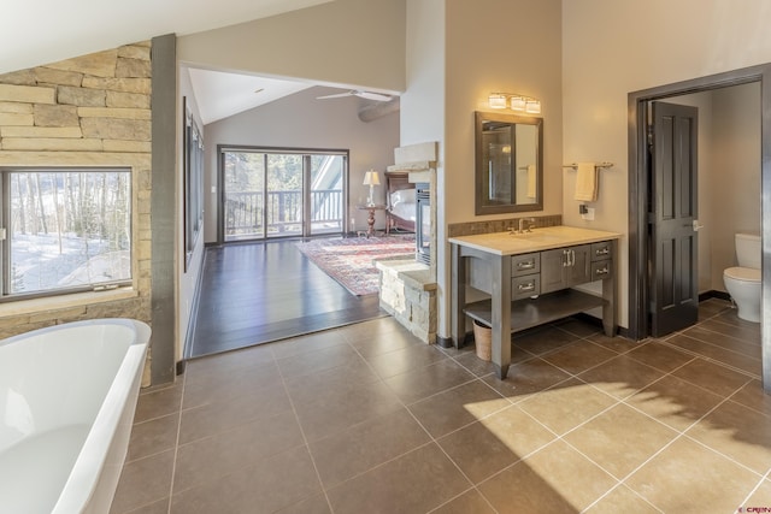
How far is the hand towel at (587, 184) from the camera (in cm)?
346.9
